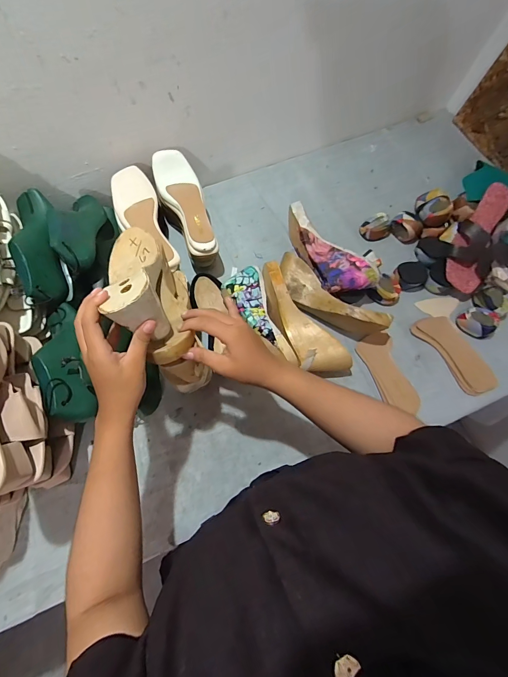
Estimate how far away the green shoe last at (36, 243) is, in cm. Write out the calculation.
Endpoints: (27, 190), (52, 311)
True size ~ 23.3 cm
Size in the image = sqrt((52 - 27)**2 + (311 - 190)**2) = 124 px
Focal length ~ 330 px
Distance = focal length * true size / size in the image = 330 * 23.3 / 124 = 62.0 cm
